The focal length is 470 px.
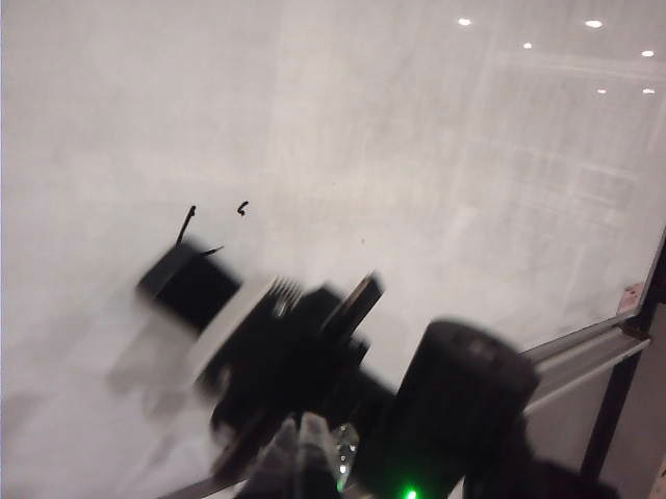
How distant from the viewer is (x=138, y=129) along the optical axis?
11.74 inches

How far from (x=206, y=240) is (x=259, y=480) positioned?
11.49 inches

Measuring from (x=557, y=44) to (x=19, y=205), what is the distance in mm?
533

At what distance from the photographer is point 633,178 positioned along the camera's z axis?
30.48 inches

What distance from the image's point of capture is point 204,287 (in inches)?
13.71

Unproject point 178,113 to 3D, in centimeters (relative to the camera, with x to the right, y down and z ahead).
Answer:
(-10.7, -9.0, 31.0)

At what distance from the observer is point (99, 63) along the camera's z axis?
0.896 ft

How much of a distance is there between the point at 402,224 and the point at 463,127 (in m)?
0.116

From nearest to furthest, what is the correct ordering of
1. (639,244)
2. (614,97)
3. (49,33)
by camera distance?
(49,33) → (614,97) → (639,244)

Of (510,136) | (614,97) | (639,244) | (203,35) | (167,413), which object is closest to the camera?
(203,35)

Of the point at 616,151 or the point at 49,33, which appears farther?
the point at 616,151

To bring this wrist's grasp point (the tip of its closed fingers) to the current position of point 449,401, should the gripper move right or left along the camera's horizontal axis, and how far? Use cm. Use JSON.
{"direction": "right", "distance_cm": 6.7}

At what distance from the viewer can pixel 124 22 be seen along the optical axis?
27.3cm

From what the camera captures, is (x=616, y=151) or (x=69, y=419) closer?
(x=69, y=419)

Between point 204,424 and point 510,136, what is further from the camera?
point 510,136

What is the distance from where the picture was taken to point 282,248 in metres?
0.399

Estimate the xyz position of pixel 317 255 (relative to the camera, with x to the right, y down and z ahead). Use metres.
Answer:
(-0.022, 0.004, 0.425)

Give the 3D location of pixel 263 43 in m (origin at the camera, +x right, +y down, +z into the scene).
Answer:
(-0.054, -0.143, 0.327)

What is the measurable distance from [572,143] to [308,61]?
424 millimetres

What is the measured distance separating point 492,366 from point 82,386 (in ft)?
0.911

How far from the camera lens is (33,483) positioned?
0.335m

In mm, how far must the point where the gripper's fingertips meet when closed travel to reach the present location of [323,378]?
202

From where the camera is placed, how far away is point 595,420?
3.976 ft

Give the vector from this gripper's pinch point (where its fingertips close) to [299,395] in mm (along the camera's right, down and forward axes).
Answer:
(-17, 51, 194)

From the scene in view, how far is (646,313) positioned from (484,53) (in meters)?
0.874

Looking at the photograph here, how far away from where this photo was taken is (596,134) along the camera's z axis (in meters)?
0.651

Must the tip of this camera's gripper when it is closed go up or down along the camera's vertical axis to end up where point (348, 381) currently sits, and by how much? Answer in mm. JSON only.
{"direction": "down", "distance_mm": 43}
